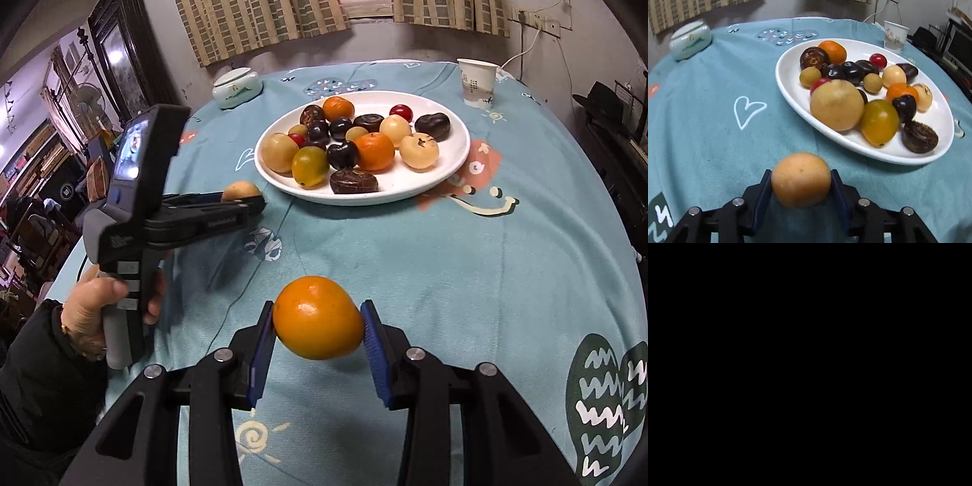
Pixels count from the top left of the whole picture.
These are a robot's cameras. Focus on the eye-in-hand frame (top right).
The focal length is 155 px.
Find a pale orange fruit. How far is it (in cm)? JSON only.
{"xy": [801, 180], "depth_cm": 9.7}
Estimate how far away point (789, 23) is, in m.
0.388
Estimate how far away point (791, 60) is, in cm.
19.4
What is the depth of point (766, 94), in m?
0.185
